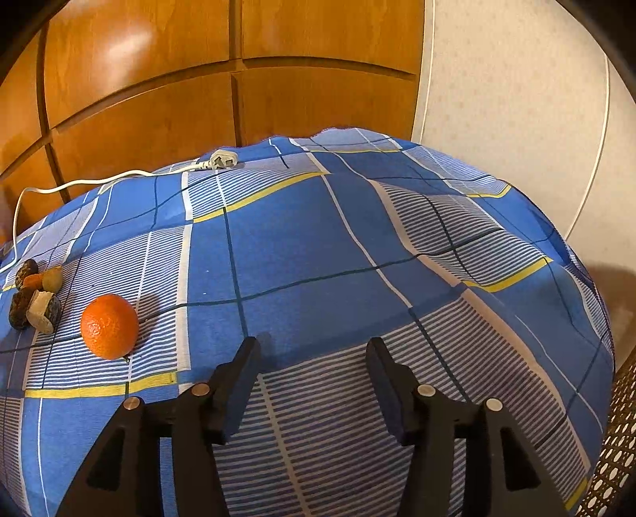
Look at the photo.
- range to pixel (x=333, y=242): 7 inches
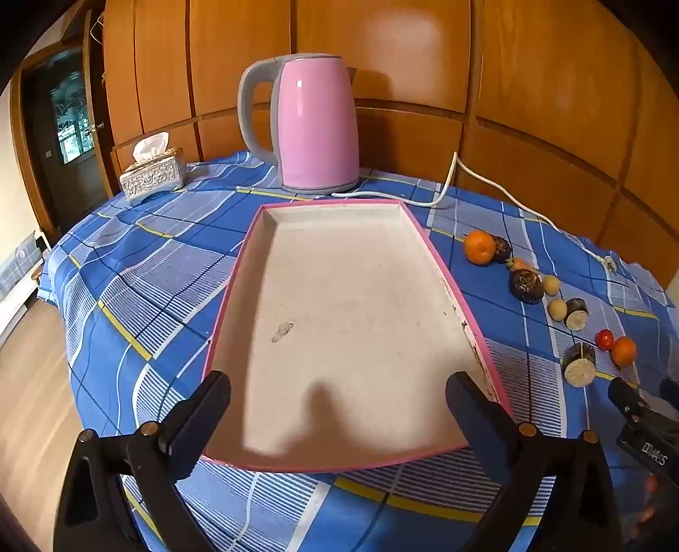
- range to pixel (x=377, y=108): 17 inches
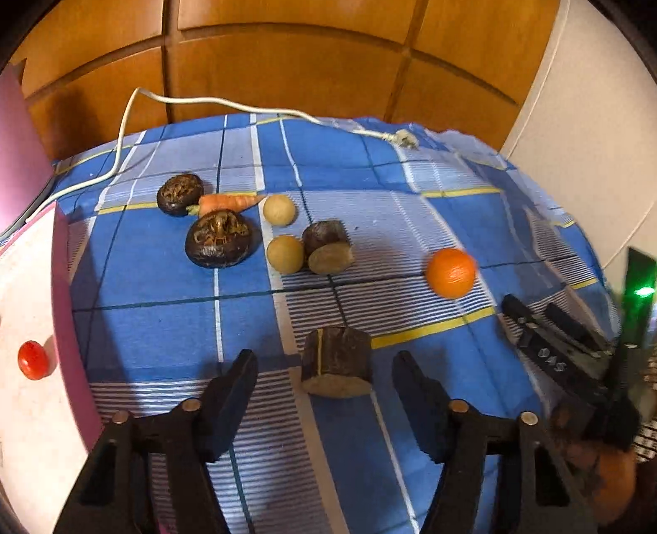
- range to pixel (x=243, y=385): 3 inches
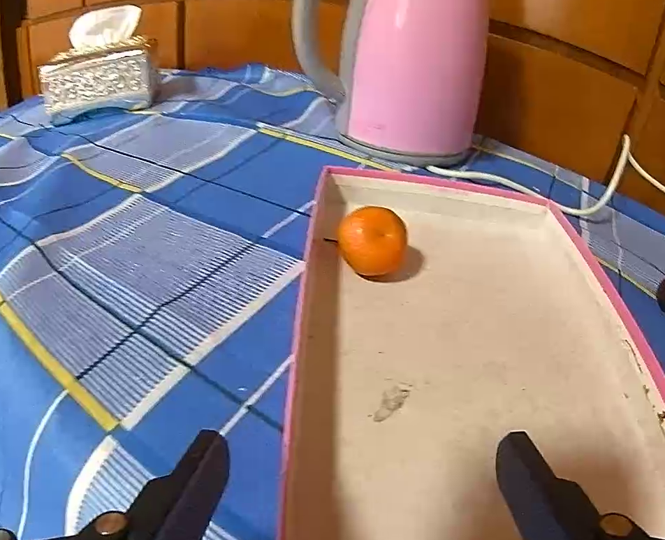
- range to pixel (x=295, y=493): 6 inches
